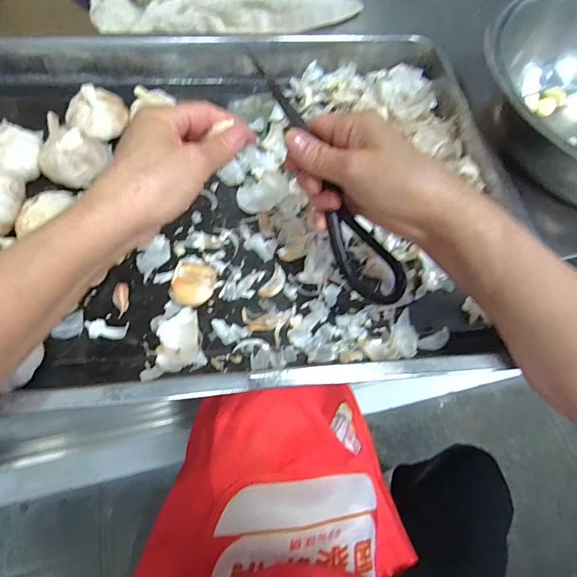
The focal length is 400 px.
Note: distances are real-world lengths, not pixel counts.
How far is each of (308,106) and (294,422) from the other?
346 mm

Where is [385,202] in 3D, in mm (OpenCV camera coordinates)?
(61, -55, 255)

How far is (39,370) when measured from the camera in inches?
11.75

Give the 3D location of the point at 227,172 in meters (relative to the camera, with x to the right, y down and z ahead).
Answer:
(-0.064, -0.120, 0.397)

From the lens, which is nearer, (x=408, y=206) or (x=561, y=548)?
(x=408, y=206)

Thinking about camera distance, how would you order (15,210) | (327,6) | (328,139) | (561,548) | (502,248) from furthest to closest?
1. (561,548)
2. (327,6)
3. (15,210)
4. (328,139)
5. (502,248)

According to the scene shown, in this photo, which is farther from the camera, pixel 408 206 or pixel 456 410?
pixel 456 410

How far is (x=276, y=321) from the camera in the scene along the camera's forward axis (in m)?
0.34

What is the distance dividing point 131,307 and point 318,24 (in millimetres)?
445

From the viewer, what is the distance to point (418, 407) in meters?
1.14

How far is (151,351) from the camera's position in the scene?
313 millimetres

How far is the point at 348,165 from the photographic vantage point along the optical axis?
0.25m

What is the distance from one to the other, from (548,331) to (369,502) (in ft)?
0.94

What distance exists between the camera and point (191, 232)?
14.37 inches

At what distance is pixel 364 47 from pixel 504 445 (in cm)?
101.9

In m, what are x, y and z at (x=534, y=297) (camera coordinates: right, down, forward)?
(0.146, 0.005, 0.247)

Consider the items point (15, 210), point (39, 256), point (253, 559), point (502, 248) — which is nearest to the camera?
point (39, 256)

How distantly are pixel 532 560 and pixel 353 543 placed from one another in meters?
0.83

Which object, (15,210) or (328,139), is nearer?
(328,139)

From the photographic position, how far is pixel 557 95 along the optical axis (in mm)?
464

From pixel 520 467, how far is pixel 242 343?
3.356ft

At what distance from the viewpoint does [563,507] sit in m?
0.99

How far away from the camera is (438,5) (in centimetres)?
157.6
